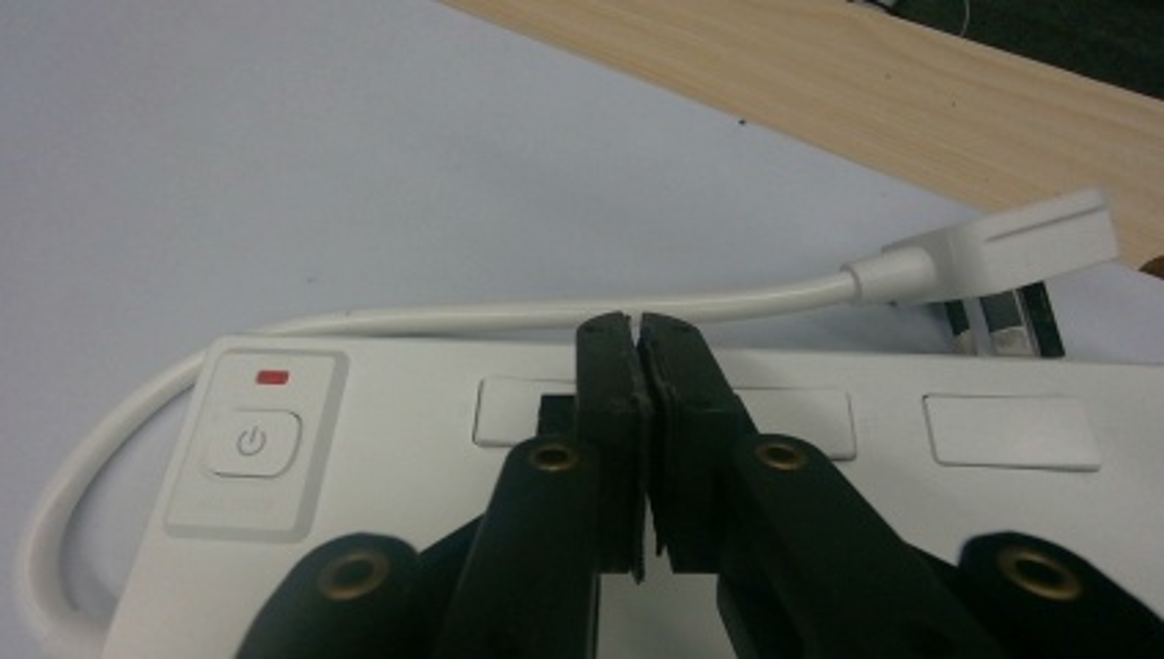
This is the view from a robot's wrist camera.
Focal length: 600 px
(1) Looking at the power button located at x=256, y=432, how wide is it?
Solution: 0.7 in
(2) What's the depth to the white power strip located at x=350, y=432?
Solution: 4.7 in
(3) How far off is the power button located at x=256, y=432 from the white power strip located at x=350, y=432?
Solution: 0.7 in
